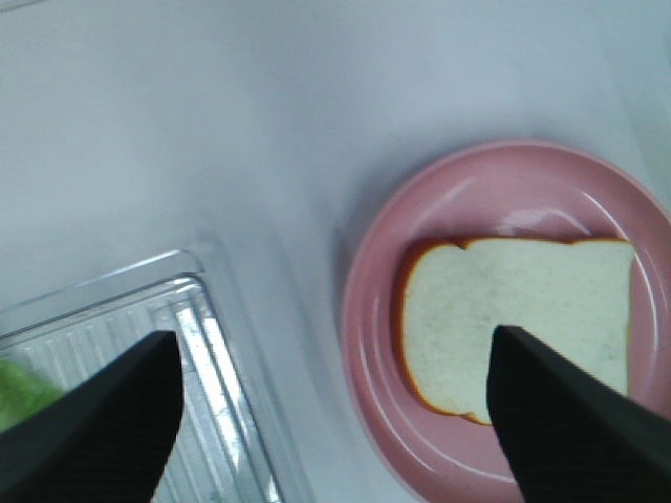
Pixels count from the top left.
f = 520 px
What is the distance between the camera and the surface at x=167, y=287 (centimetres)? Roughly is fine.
29 centimetres from the camera.
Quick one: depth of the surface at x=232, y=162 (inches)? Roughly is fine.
Close to 11 inches.
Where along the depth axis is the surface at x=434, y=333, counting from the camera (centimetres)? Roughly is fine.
I'd estimate 28 centimetres.
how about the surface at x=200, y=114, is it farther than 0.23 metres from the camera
yep
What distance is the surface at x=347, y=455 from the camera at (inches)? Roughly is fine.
It's about 12 inches away.
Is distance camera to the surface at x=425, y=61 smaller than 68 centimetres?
yep
